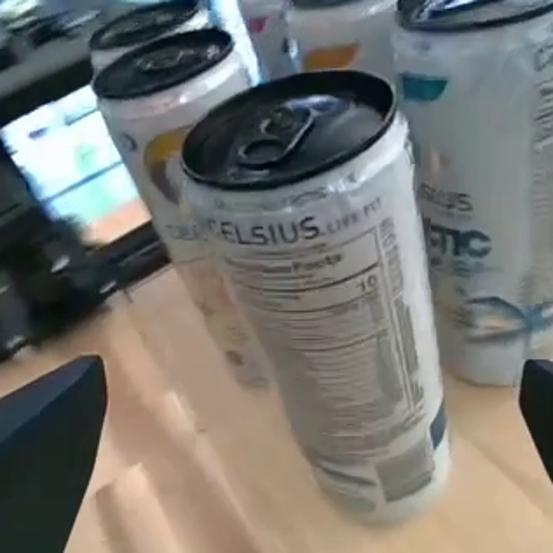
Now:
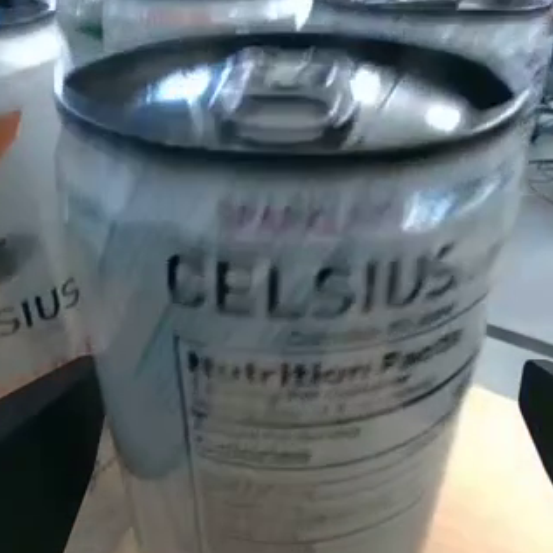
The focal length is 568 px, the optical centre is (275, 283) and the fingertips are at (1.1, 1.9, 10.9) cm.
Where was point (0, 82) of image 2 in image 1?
[196, 102]
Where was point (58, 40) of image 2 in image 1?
[236, 63]
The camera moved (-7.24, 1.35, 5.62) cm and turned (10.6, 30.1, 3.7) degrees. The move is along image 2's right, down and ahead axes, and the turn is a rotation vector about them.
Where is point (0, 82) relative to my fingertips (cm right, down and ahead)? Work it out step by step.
In image 1: (196, 102)
Lens distortion: small
Without the rotation = (196, 102) rotated by (-10.6, -30.1, -3.7) degrees = (-168, 202)
Parallax in x = -168 - 0 = -168 px
Pixels from centre = -168 - 275 = -443 px
Depth = (focal length * move right - pixels from centre * move ahead) / parallax = (568 * (-7.24) - (-443) * 5.62) / (-168) = (-4112.32 - (-2489.66)) / (-168) = -1622.66 / (-168) = 9.7 cm
Right of the camera = (x - centre x) * depth / focal length = (0 - 275) * 9.7 / 568 = -4.7 cm
Down from the camera = (y - centre y) * depth / focal length = (82 - 283) * 9.7 / 568 = -3.4 cm
From the fingertips = (right, down, depth) - fingertips = (-4.7, -3.4, 9.7) - (1.1, 1.9, 10.9) = (-5.8, -5.3, -1.2) cm
Would the fingertips close on that exact spot? no
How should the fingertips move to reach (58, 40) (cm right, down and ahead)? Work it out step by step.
In image 1: (236, 63)
Lens distortion: small
Without the rotation = (236, 63) rotated by (-10.6, -30.1, -3.7) degrees = (-110, 162)
Parallax in x = -110 - 58 = -168 px
Pixels from centre = -110 - 275 = -385 px
Depth = (focal length * move right - pixels from centre * move ahead) / parallax = (568 * (-7.24) - (-385) * 5.62) / (-168) = (-4112.32 - (-2163.7)) / (-168) = -1948.62 / (-168) = 11.6 cm
Right of the camera = (x - centre x) * depth / focal length = (58 - 275) * 11.6 / 568 = -4.4 cm
Down from the camera = (y - centre y) * depth / focal length = (40 - 283) * 11.6 / 568 = -5.0 cm
From the fingertips = (right, down, depth) - fingertips = (-4.4, -5.0, 11.6) - (1.1, 1.9, 10.9) = (-5.5, -6.9, 0.7) cm
Would the fingertips close on that exact spot? no
